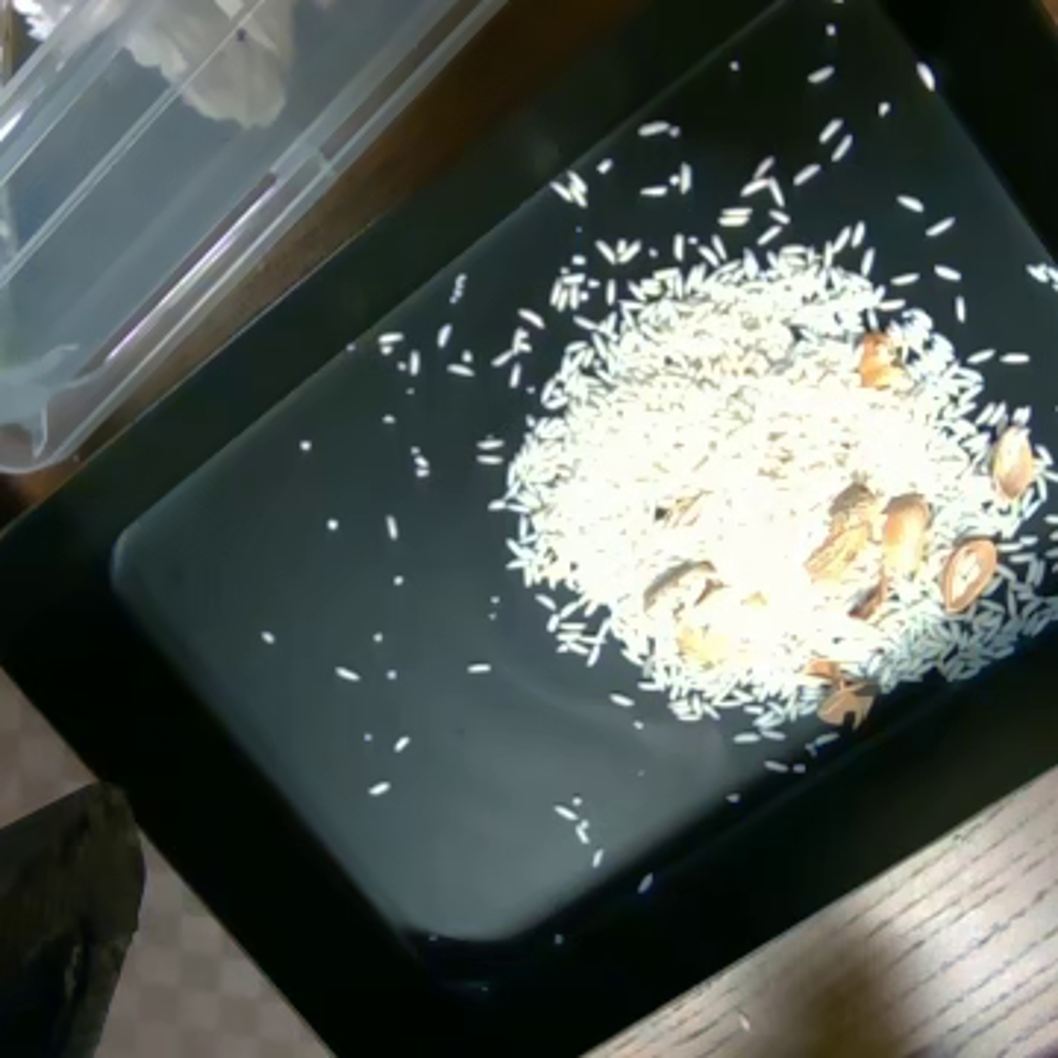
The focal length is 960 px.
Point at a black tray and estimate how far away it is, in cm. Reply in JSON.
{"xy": [315, 677], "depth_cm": 26.1}
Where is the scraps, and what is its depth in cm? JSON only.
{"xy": [783, 545], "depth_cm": 24.4}
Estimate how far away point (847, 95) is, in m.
0.225
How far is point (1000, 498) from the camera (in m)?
0.238
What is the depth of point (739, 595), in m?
0.247
